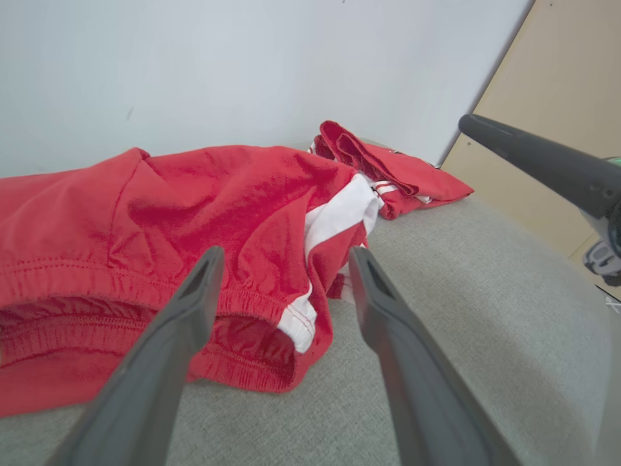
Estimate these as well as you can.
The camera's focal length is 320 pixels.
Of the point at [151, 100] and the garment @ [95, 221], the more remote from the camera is the point at [151, 100].
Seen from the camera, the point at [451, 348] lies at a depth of 9.6 in.
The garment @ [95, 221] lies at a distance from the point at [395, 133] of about 39.7 in.
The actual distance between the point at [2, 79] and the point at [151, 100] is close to 6.7 in.
